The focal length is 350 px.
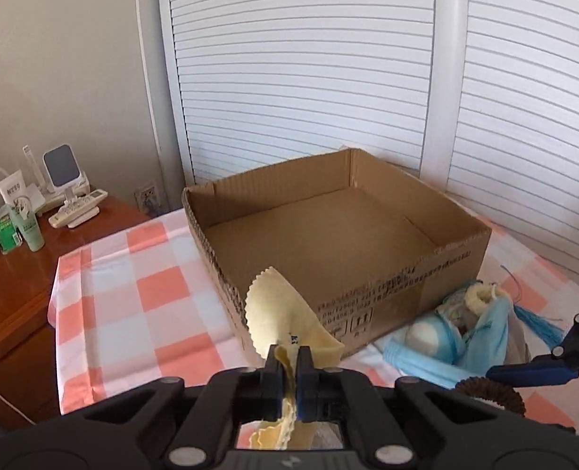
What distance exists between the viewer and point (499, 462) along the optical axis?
4.7 centimetres

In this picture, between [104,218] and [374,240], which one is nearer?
[374,240]

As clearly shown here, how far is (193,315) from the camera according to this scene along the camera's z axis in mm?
337

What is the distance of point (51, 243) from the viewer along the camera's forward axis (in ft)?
1.826

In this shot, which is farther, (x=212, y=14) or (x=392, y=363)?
(x=212, y=14)

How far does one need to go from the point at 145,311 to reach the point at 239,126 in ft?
2.050

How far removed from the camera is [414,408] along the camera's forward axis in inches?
2.98

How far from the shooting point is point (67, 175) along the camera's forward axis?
59.3cm

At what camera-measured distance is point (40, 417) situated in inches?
18.52

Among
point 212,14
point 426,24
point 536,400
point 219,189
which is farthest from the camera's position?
point 212,14

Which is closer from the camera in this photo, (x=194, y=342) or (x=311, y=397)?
(x=311, y=397)

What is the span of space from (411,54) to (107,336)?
594mm

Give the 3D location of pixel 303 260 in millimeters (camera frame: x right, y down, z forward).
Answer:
(15, 27, 376)

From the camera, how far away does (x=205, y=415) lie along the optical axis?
7.5 centimetres

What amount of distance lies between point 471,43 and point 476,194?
0.247 meters

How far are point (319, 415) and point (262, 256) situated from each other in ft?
0.967

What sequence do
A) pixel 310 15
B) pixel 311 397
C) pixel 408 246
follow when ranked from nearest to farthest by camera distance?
1. pixel 311 397
2. pixel 408 246
3. pixel 310 15

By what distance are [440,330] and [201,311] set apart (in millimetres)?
227

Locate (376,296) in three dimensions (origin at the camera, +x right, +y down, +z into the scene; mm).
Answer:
(66, 46, 256)

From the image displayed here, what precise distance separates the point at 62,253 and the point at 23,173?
367 mm

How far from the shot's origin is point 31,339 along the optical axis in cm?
44.0

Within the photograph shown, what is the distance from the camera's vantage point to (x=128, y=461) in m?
0.052

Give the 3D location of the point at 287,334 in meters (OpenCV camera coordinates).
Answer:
(-0.001, 0.043, 0.148)
